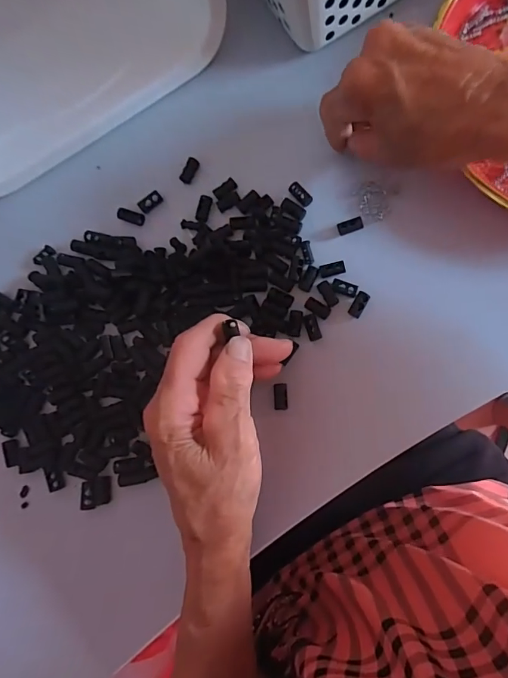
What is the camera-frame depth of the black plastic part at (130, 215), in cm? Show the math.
Opposite edges: (116, 212), (145, 221)
Actual size parallel to the image plane ≈ 2.2 cm
Size in the image = √((145 - 116)² + (221 - 212)²) = 30 px
Focal length ≈ 430 px
Depth = focal length · actual size / size in the image = 430 · 2.2 / 30 = 31.5 cm
